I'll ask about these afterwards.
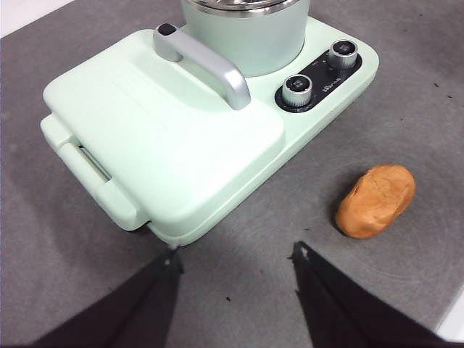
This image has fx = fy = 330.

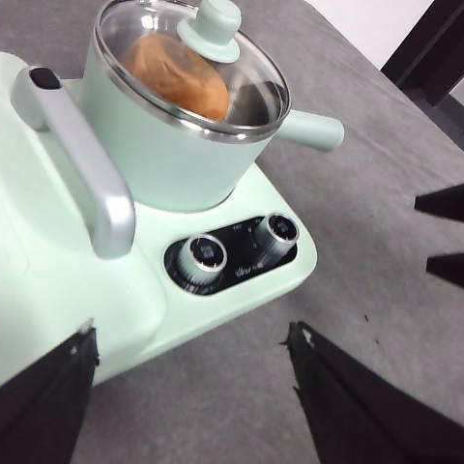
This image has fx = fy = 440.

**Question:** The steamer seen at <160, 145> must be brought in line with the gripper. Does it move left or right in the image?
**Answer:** right

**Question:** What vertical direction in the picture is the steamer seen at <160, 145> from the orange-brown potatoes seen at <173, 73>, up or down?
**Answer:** down

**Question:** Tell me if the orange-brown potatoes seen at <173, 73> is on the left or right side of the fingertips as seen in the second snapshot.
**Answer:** left

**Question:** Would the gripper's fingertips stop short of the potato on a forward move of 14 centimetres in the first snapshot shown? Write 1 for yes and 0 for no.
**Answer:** 1

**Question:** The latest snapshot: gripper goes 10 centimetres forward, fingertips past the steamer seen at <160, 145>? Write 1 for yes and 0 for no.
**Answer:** 0

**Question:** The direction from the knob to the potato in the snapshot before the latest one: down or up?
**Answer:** down

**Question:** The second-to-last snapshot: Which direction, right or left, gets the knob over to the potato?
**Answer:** right

